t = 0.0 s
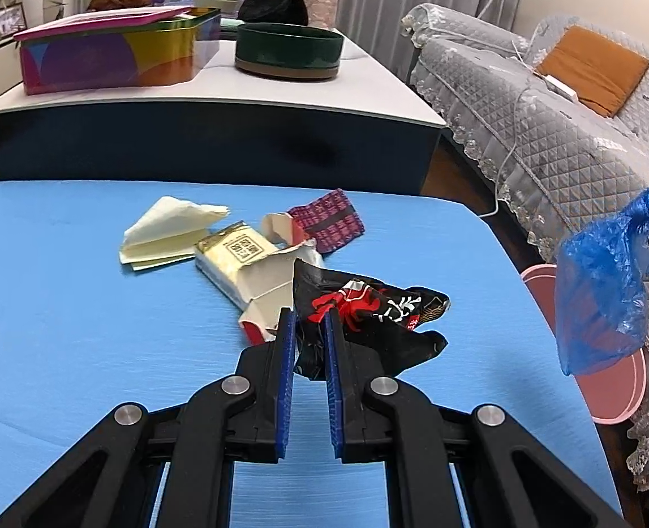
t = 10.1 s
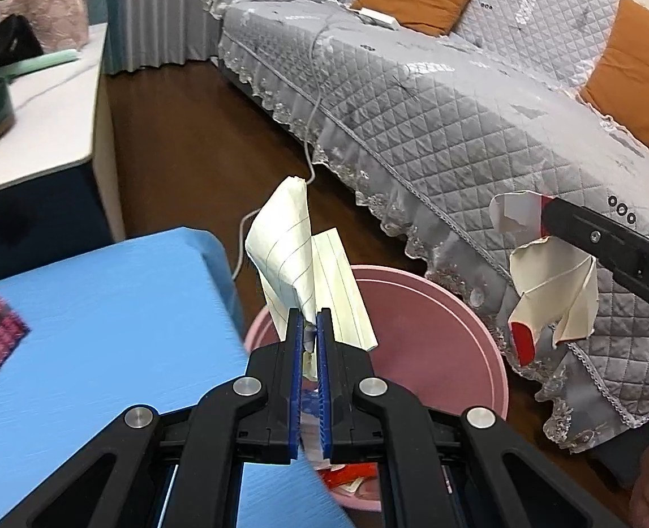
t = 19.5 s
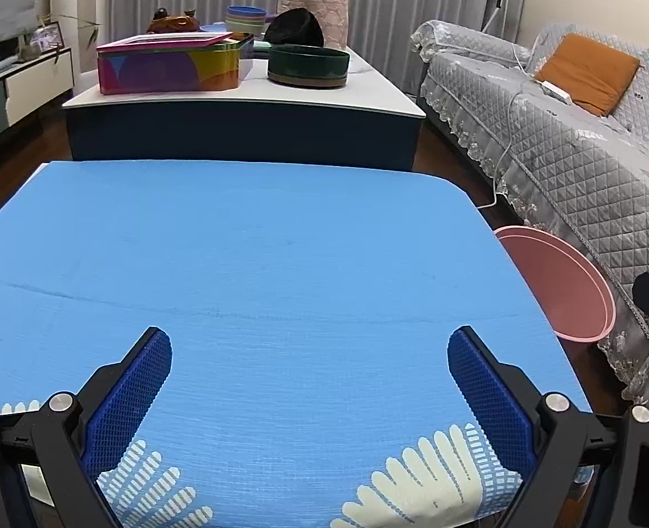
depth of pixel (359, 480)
20.2 cm
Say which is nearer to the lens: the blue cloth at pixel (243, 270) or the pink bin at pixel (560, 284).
the blue cloth
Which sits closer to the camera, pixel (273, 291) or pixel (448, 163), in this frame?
pixel (273, 291)
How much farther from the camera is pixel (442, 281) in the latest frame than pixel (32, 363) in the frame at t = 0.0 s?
18.0 cm
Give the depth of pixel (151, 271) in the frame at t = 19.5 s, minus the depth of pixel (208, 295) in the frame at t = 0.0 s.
5.4 cm
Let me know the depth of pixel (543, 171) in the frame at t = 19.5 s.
83.0 cm
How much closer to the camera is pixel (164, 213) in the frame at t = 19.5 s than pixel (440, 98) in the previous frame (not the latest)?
13.4 cm
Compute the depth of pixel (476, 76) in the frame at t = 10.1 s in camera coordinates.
58.0 cm
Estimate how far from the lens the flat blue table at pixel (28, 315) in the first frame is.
20.4 cm
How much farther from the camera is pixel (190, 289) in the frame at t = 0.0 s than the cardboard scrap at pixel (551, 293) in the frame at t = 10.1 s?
10.5 cm
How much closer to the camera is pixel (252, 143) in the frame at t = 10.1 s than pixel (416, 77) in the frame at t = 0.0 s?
38.8 cm
